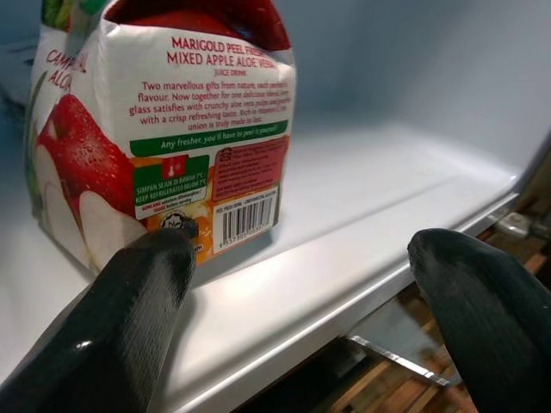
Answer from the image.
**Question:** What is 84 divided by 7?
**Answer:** 84 divided by 7 is 12.

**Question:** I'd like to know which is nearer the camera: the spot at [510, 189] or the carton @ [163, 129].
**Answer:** In the depth comparison of the spot at [510, 189] and the carton @ [163, 129], the closer one is the carton @ [163, 129].

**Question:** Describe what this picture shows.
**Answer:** A juice drink carton with apple pictures stands on a white shelf, with two dark gripper fingers reaching in from the bottom of the view.

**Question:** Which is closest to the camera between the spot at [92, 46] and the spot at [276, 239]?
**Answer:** Between the spot at [92, 46] and the spot at [276, 239], the one more in the foreground is the spot at [92, 46].

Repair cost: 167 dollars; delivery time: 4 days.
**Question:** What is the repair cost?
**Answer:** 167 dollars

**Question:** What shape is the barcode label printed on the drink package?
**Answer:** The barcode is rectangular.

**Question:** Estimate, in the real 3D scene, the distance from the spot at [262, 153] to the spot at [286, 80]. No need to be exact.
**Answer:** Measured in 3D, the distance from the spot at [262, 153] to the spot at [286, 80] is 0.03 m.

